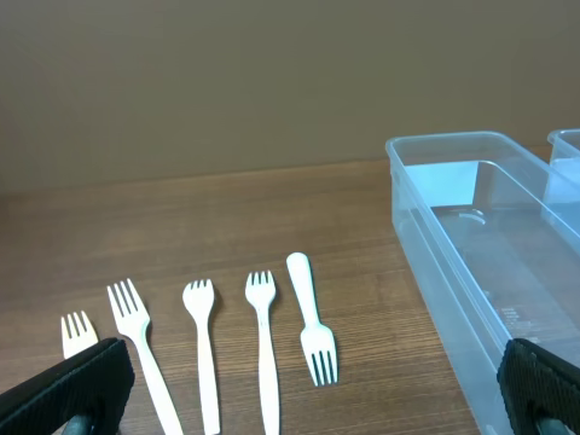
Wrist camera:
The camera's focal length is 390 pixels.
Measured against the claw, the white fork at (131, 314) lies left.
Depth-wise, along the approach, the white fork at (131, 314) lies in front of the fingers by 21.1 cm.
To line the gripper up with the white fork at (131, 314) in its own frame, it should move 17.1 cm to the left and 16.3 cm down.
